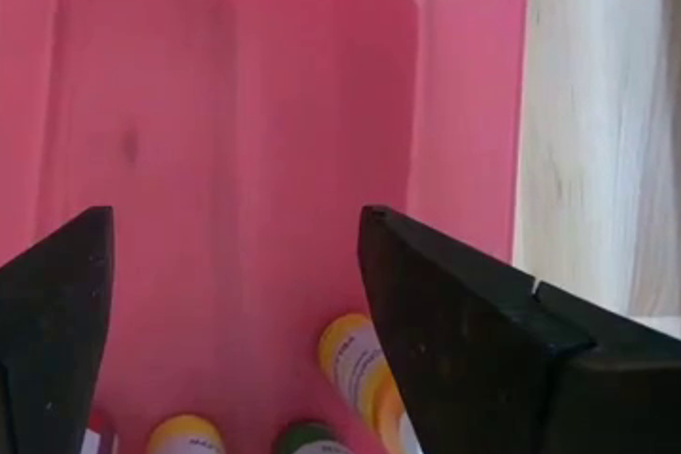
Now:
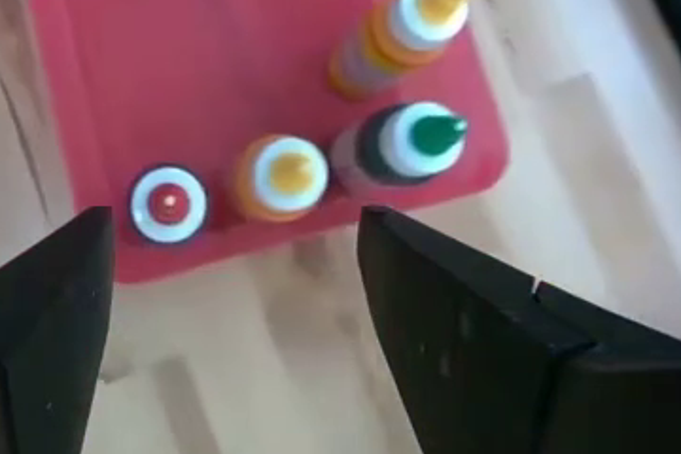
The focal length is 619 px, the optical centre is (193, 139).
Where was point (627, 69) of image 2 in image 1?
hidden
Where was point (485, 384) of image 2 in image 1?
on the gripper
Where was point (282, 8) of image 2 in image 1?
[295, 245]
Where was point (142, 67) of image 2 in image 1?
hidden
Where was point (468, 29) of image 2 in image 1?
hidden
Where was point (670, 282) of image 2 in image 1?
out of view
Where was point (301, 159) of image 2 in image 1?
out of view
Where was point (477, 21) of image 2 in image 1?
hidden
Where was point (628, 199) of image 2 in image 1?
out of view
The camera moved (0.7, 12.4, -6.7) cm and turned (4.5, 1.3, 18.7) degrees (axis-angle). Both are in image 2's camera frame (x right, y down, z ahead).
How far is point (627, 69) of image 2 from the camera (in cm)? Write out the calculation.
In image 1: hidden, so can't triangulate
Depth by eye ≈ 34.2 cm
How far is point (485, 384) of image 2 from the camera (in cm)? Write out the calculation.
In image 1: it moves with the camera, so can't triangulate
Depth by eye ≈ 7.6 cm
